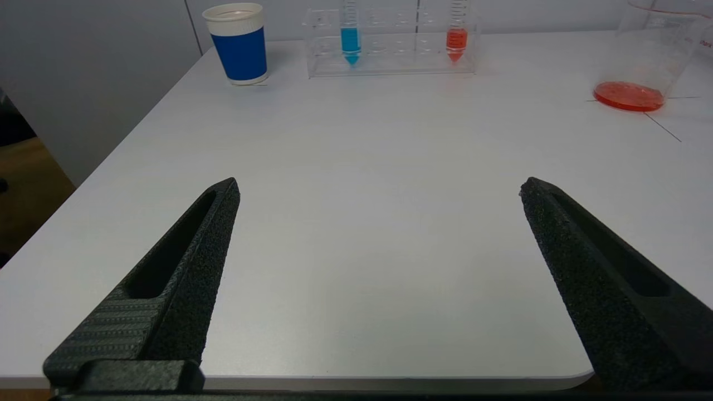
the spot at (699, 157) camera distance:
34.0 cm
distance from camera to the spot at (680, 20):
35.5 cm
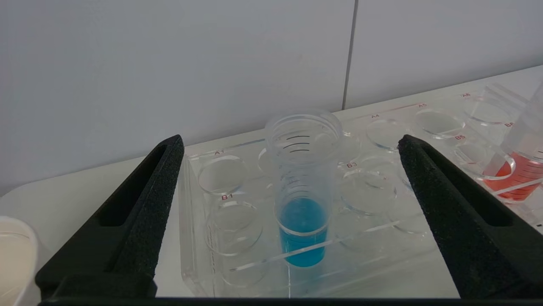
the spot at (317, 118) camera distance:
32.3 cm
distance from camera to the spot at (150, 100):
26.2 cm
